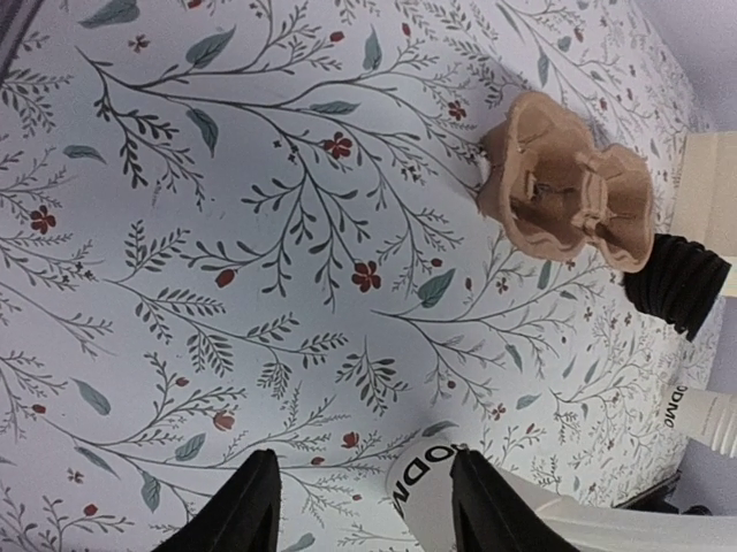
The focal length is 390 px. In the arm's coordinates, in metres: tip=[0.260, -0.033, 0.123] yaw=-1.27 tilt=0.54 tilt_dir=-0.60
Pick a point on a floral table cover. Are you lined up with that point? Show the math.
Floral table cover: at (251, 258)
Spot straight below the gripper: (268, 342)
Error right in the picture ≈ -0.007 m
Error up in the picture ≈ 0.046 m
Picture right, in the arm's axes = (cos(yaw), sin(yaw)) = (cos(-1.27), sin(-1.27)) = (0.296, -0.955)
Picture up, in the arm's axes = (-sin(yaw), cos(yaw)) = (0.955, 0.296)
Move = error right × picture right + error up × picture up = -0.007 × (0.296, -0.955) + 0.046 × (0.955, 0.296) = (0.042, 0.020) m
New position = tip + move = (0.260, -0.033) + (0.042, 0.020) = (0.302, -0.013) m
Length of the move = √(0.042² + 0.020²) = 0.047 m
Lined up (within 0.02 m)? 0.047 ≥ 0.02, so no
